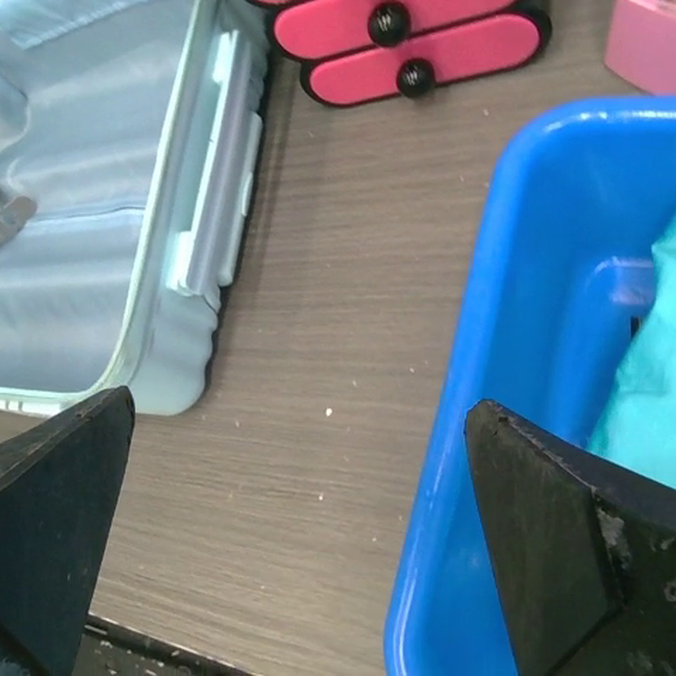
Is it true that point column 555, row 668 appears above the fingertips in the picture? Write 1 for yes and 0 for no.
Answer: 0
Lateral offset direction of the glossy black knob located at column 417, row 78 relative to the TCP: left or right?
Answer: right
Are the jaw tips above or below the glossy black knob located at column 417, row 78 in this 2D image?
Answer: below
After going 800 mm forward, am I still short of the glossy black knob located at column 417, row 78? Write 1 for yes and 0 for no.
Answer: 0
